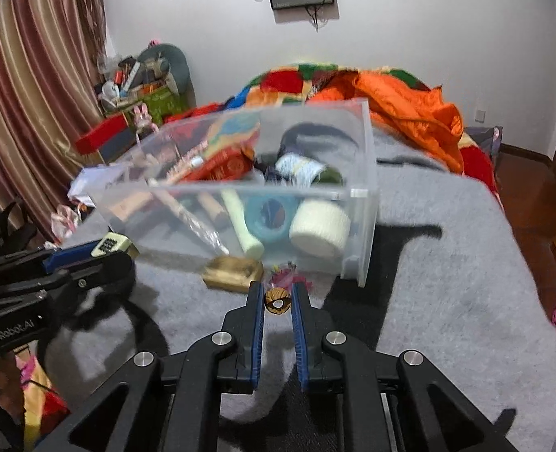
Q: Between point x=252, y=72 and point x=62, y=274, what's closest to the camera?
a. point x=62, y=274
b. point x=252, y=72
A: a.
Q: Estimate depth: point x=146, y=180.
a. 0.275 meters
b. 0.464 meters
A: a.
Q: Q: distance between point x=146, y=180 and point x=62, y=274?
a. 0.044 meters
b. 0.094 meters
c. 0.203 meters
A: c.
